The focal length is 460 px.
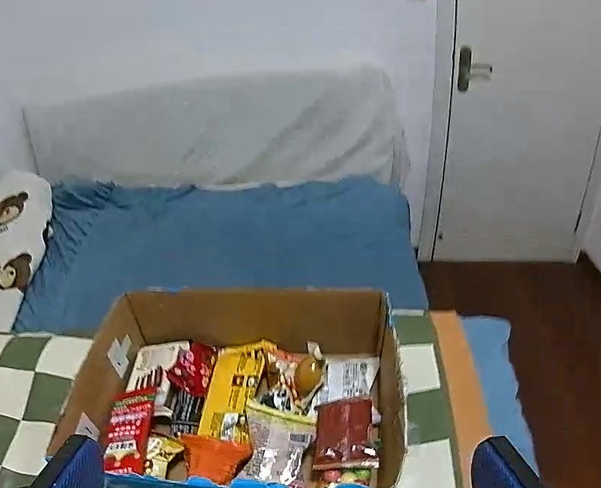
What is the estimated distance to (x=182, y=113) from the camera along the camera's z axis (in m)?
1.75

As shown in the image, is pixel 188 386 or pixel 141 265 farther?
pixel 141 265

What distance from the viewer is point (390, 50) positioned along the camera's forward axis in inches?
66.91

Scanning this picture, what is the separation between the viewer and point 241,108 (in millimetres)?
1738

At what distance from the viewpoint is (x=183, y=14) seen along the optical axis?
1.62 metres

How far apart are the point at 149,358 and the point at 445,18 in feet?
5.54

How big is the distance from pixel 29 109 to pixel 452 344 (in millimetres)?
1978

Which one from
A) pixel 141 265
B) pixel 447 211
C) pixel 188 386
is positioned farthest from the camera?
pixel 447 211

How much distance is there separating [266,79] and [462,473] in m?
1.54

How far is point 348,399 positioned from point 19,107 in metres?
2.03

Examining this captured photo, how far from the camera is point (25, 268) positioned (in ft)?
4.63

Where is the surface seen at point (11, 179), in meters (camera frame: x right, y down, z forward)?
(-1.210, -0.311, 1.657)

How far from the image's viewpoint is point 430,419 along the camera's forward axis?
518mm

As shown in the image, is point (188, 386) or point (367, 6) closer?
point (188, 386)

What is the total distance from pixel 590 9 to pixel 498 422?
6.346ft

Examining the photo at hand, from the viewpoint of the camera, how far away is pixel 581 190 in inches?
79.04

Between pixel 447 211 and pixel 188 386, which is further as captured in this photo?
pixel 447 211

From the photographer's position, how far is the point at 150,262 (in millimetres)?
1503

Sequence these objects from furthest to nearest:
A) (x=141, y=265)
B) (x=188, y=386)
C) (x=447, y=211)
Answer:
(x=447, y=211), (x=141, y=265), (x=188, y=386)

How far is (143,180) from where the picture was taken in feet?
6.18

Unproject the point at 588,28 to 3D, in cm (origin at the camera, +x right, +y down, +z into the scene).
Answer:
(126.1, -100.1, 157.7)

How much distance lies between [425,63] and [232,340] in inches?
60.37

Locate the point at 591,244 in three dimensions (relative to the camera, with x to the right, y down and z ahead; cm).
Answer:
(155.2, -4.8, 210.4)
